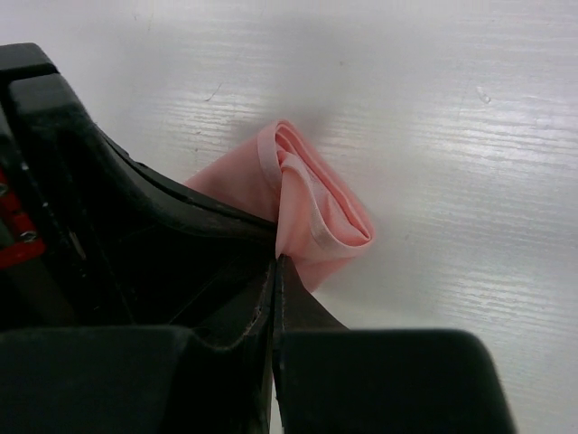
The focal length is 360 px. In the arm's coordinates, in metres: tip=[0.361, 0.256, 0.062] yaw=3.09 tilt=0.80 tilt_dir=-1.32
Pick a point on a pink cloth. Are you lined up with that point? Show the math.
Pink cloth: pixel (275, 178)
Where the gripper would land, going straight down: (298, 251)
Error right in the image ≈ -0.001 m
Error up in the image ≈ 0.036 m
Image right, in the arm's axes = (cos(yaw), sin(yaw)) = (cos(3.09), sin(3.09)) = (-0.999, 0.052)
Image up, in the arm's axes = (-sin(yaw), cos(yaw)) = (-0.052, -0.999)
Move = error right · image right + error up · image up = -0.001 · (-0.999, 0.052) + 0.036 · (-0.052, -0.999) = (-0.001, -0.036) m
Goal = tip + move = (0.361, 0.256) + (-0.001, -0.036) = (0.360, 0.220) m
Distance to move = √((-0.001)² + (-0.036)²) = 0.036 m
Lined up (within 0.02 m)? 0.036 ≥ 0.02, so no
